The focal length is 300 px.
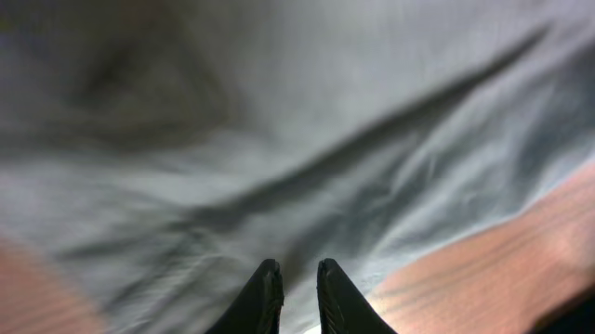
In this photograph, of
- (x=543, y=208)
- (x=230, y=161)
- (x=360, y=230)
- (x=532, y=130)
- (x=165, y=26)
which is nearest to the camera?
(x=165, y=26)

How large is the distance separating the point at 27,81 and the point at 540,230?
0.370 m

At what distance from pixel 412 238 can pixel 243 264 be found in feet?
0.403

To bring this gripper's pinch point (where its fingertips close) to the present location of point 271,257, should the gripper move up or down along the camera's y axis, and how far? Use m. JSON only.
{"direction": "down", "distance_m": 0.023}

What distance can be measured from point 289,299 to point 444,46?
19.2cm

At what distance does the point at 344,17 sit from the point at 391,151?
87 mm

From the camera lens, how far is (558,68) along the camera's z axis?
221 millimetres

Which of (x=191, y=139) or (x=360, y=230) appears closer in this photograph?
(x=191, y=139)

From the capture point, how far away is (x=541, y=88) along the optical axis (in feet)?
0.727

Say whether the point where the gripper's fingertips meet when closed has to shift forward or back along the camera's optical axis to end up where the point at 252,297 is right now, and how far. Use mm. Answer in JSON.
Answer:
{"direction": "back", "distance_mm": 28}

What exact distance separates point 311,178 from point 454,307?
182 millimetres

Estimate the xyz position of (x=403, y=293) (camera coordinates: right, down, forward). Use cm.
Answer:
(8.1, 9.8, 23.3)

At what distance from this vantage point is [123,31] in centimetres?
13.7

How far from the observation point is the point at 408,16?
176 mm

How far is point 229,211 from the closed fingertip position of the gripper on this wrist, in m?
0.088

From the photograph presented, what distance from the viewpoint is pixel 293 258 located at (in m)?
0.195

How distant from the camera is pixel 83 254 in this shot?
0.156 meters

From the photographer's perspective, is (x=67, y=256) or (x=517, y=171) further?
(x=517, y=171)

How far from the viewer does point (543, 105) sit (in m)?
0.226

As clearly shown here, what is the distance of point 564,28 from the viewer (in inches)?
8.41

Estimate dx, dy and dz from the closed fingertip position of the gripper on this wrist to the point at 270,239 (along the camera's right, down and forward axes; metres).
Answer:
(-0.017, 0.011, 0.091)

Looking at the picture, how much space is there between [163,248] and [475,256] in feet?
0.776

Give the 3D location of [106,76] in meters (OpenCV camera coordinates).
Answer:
(-0.090, -0.042, 0.139)

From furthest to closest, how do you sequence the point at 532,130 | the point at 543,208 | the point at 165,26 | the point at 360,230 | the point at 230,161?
1. the point at 543,208
2. the point at 532,130
3. the point at 360,230
4. the point at 230,161
5. the point at 165,26

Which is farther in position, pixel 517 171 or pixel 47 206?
pixel 517 171

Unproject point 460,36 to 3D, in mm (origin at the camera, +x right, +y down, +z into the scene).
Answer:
(102, -83, 190)

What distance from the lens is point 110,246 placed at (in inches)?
6.26
